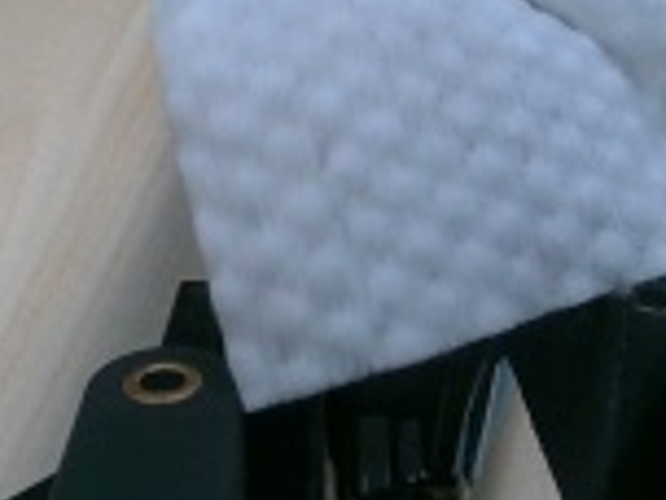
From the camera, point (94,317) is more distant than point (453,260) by sixty-four millimetres.
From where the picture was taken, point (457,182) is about eighty-one millimetres away.
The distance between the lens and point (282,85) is eighty-two millimetres.
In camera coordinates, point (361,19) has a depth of eighty millimetres.
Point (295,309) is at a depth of seventy-seven millimetres.
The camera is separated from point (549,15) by eighty millimetres.
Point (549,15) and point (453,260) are twenty-three millimetres apart.
